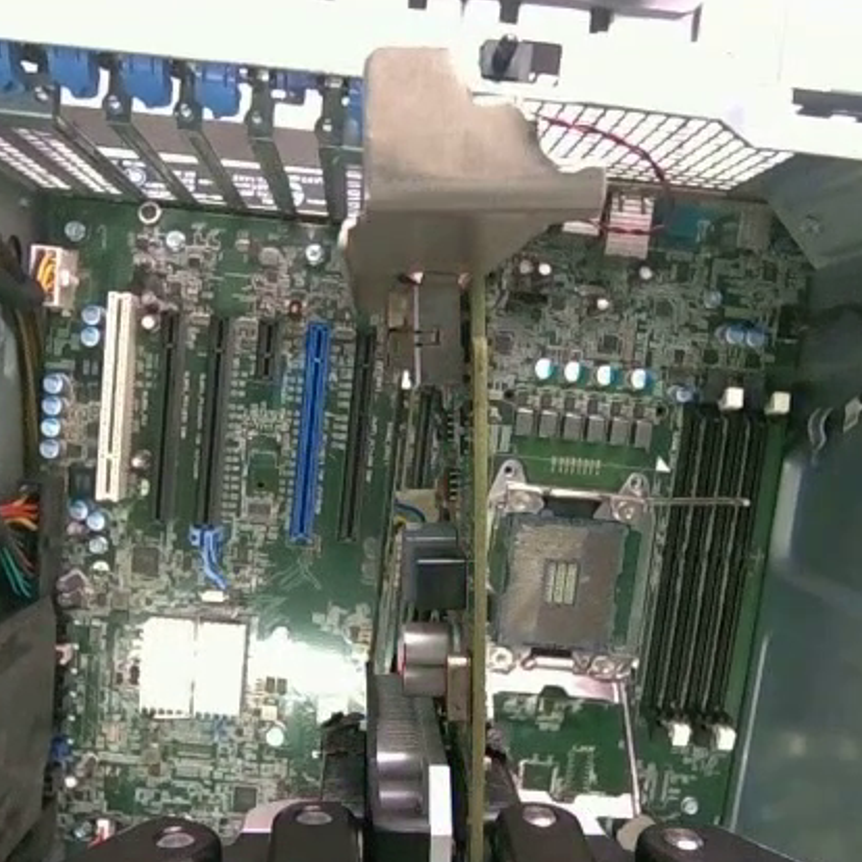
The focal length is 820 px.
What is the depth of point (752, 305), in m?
0.35
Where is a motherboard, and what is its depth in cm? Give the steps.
Position in the image: (244, 450)
Opposite edges: (69, 520), (768, 524)
Apparent size = √((768 − 69)² + (524 − 520)²) = 699 px
True size ≈ 30.5 cm
Distance from the camera = focal length × true size / apparent size = 820 × 30.5 / 699 = 35.8 cm
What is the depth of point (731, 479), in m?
0.35
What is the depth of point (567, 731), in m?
0.37
